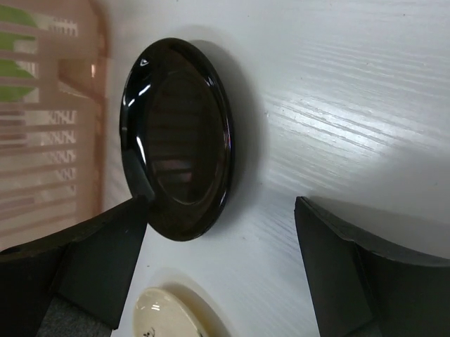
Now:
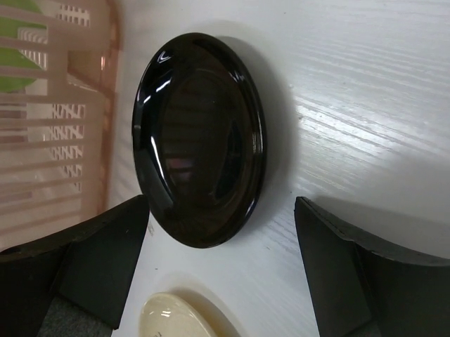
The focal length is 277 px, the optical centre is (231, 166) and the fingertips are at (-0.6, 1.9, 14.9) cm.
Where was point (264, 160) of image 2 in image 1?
[232, 155]
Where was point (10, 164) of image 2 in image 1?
[10, 169]
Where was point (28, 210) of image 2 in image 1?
[27, 213]
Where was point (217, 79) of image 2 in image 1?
[191, 81]
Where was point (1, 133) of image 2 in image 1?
[2, 142]
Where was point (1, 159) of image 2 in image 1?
[1, 164]
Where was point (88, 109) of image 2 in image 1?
[79, 114]
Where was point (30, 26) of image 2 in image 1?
[25, 38]
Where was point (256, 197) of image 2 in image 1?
[228, 190]
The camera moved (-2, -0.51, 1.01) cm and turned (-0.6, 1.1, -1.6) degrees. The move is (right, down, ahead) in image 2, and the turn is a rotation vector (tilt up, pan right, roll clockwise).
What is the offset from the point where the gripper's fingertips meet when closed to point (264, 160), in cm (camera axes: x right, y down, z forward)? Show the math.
In image 1: (232, 155)
Lens distortion: small
Corrected for the turn = (232, 155) rotated by (0.6, -1.1, 1.6) degrees = (227, 152)
Disparity in x = 227 - 264 = -37 px
Pixels from centre = 227 - 231 = -4 px
Depth = (focal length × move right - pixels from centre × move ahead) / disparity = (277 × (-2) - (-4) × 1.01) / (-37) = (-554 - (-4.04)) / (-37) = -549.96 / (-37) = 14.9 cm
Right of the camera = (x - centre x) × depth / focal length = (264 - 231) × 14.9 / 277 = 1.8 cm
Down from the camera = (y - centre y) × depth / focal length = (160 - 166) × 14.9 / 277 = -0.3 cm
From the fingertips = (right, down, depth) - fingertips = (1.8, -0.3, 14.9) - (-0.6, 1.9, 14.9) = (2.4, -2.2, 0.0) cm
Between the fingers? no
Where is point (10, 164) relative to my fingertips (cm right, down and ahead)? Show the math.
In image 1: (10, 169)
Lens distortion: small
Corrected for the turn = (10, 169) rotated by (0.6, -1.1, 1.6) degrees = (1, 160)
Disparity in x = 1 - 10 = -9 px, too small to triangulate
Depth ≈ 24.9 cm
Right of the camera ≈ -20.1 cm
Down from the camera ≈ -0.2 cm
From the fingertips = (right, down, depth) - fingertips = (-20.1, -0.2, 24.9) - (-0.6, 1.9, 14.9) = (-19.5, -2.1, 10.0) cm
Between the fingers? no
